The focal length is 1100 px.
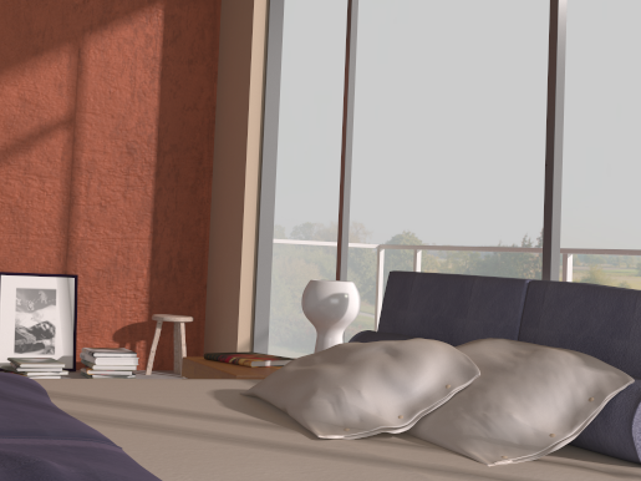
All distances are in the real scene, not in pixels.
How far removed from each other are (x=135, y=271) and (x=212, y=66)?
4.41 ft

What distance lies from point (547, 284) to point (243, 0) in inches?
149

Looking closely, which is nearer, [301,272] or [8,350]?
[8,350]

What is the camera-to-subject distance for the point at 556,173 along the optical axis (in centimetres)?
382

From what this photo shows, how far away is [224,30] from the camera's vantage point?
263 inches

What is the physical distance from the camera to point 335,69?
23.7m

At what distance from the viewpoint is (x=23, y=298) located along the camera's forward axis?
20.5 feet

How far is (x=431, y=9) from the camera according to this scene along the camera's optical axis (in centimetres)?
2315

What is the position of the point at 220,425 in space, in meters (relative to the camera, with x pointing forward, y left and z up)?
(2.73, 0.25, -0.45)

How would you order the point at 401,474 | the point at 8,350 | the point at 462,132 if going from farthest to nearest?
the point at 462,132 → the point at 8,350 → the point at 401,474

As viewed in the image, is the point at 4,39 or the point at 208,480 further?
the point at 4,39

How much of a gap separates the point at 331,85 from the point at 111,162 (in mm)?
17478

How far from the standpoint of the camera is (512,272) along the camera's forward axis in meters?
22.6

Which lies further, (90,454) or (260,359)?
(260,359)

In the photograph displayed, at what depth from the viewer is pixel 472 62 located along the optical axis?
22.9 metres

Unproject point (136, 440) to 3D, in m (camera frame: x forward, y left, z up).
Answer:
(2.45, 0.41, -0.44)

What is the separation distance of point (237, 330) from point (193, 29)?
189 centimetres

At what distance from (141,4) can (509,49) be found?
17078mm

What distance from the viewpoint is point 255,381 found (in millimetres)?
3704

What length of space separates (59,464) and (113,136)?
4.68 m

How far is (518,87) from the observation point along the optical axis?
22.7m

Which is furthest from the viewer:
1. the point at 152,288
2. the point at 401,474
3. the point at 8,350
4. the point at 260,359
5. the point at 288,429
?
the point at 152,288

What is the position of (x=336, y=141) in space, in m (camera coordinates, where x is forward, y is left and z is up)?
(23.61, -0.34, 2.12)
